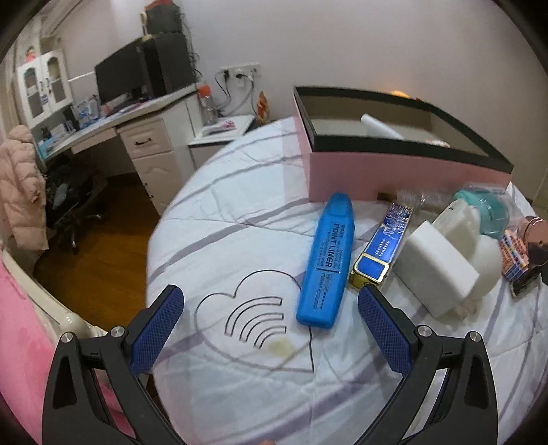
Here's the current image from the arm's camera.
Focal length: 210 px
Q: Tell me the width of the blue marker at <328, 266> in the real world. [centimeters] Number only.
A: 2.4
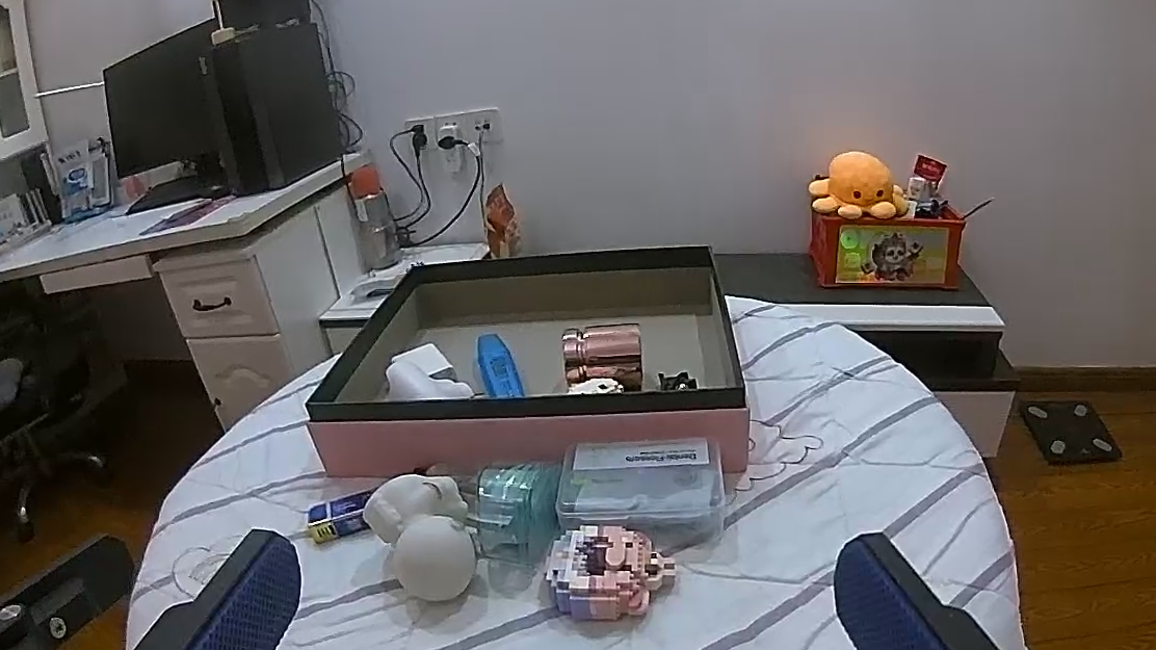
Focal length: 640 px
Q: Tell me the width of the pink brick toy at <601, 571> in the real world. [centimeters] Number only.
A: 6.3
